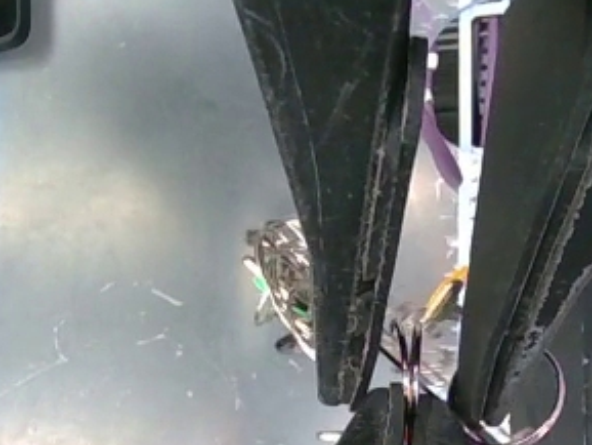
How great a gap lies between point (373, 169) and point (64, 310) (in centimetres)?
45.8

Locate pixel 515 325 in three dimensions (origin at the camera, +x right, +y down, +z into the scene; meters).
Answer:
(0.033, 0.015, 0.118)

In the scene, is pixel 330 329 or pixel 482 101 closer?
pixel 330 329

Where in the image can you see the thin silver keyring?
(410, 366)

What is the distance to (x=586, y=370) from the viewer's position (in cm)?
40.3

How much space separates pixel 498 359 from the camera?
4.87 inches

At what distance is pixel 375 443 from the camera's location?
11.2 centimetres

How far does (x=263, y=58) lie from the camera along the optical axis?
0.09 m

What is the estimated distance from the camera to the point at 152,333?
1.643ft

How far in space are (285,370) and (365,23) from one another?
395 millimetres

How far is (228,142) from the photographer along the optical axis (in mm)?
515

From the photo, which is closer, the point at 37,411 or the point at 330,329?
the point at 330,329

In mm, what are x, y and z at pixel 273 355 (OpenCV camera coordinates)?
(-13, 78, 469)

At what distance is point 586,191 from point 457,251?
35.1 centimetres

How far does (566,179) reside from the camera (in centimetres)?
9.8

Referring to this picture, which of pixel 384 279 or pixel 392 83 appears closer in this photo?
pixel 392 83

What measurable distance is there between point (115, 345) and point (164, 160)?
0.12 metres

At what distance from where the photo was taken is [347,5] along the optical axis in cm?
8.2
